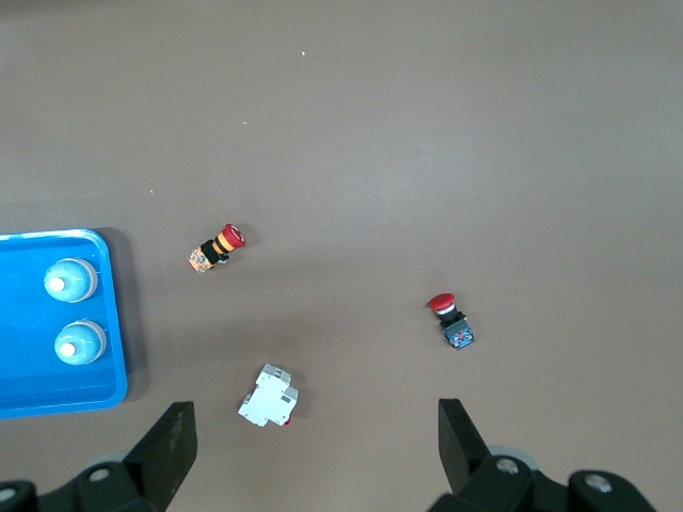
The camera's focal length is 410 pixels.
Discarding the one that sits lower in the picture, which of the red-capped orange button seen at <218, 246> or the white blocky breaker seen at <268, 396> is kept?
the red-capped orange button
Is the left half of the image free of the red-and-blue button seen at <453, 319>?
yes
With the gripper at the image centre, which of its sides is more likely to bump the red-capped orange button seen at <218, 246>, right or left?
left
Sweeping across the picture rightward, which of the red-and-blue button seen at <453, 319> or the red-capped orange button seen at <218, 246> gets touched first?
the red-capped orange button
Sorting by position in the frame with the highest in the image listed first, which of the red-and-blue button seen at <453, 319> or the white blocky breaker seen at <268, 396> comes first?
the red-and-blue button
